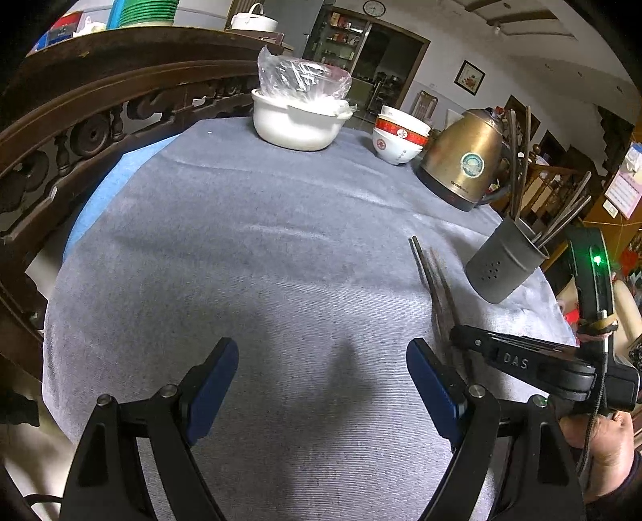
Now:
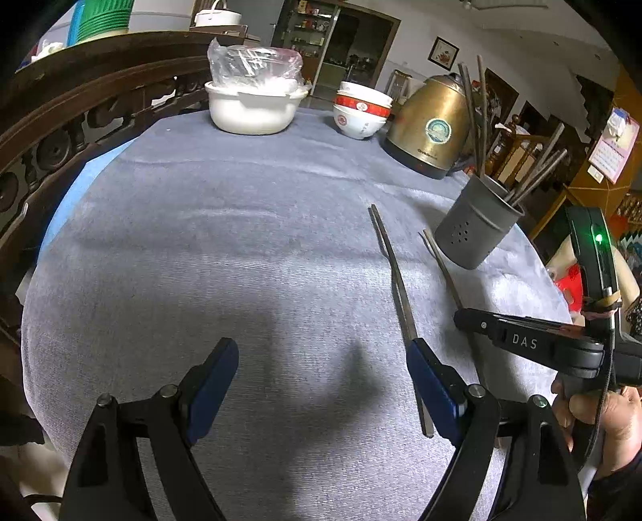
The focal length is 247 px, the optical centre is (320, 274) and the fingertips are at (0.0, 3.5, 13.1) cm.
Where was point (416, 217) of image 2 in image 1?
[449, 250]
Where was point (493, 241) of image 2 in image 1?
[519, 280]
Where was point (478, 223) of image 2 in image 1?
[508, 263]
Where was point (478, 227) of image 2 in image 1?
[508, 267]
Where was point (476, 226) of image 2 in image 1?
[506, 266]
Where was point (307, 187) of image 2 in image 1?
[355, 212]
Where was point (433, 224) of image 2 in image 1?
[464, 258]
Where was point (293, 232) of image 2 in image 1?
[345, 258]
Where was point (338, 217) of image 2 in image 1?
[384, 246]
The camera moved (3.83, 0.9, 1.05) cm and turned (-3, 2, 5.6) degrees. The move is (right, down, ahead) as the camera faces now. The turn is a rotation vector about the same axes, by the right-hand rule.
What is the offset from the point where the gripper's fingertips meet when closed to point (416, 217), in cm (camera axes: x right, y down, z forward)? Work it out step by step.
In image 1: (449, 250)
Lens distortion: too large to triangulate
Depth ≈ 30.1 cm
Right of the camera ≈ 12.6 cm
Down from the camera ≈ -7.6 cm
Offset = (right, down, depth) - fingertips = (12.6, -7.6, 30.1) - (0.0, 3.5, 13.1) = (12.6, -11.1, 17.0) cm
Would closing now pinch that exact spot? no
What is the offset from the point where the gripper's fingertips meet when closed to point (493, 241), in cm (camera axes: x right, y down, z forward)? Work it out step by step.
In image 1: (519, 280)
Lens distortion: too large to triangulate
Depth ≈ 22.5 cm
Right of the camera ≈ 19.4 cm
Down from the camera ≈ -3.8 cm
Offset = (right, down, depth) - fingertips = (19.4, -3.8, 22.5) - (0.0, 3.5, 13.1) = (19.4, -7.3, 9.4) cm
Would closing now pinch that exact spot? no
